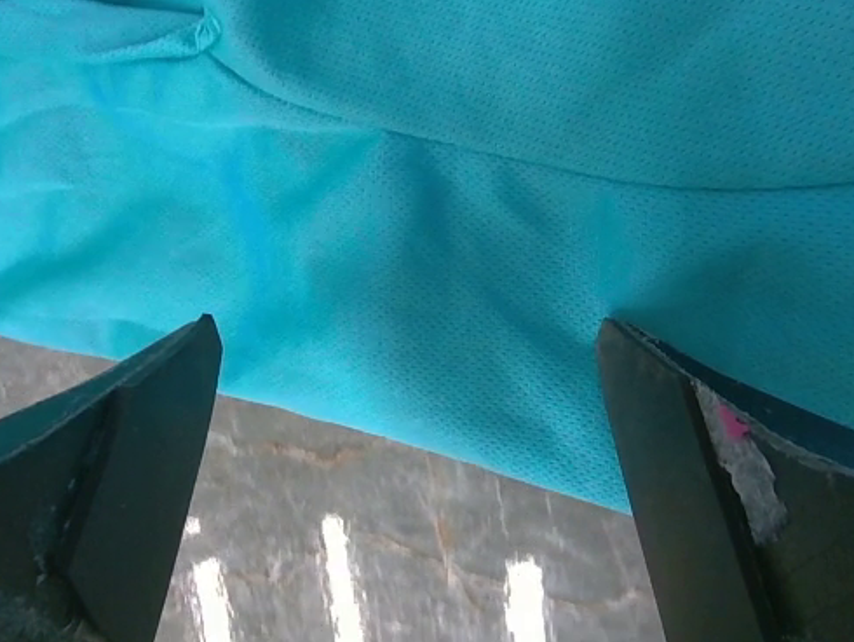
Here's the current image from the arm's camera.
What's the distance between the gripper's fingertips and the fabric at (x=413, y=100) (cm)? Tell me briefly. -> 5.4 centimeters in a straight line.
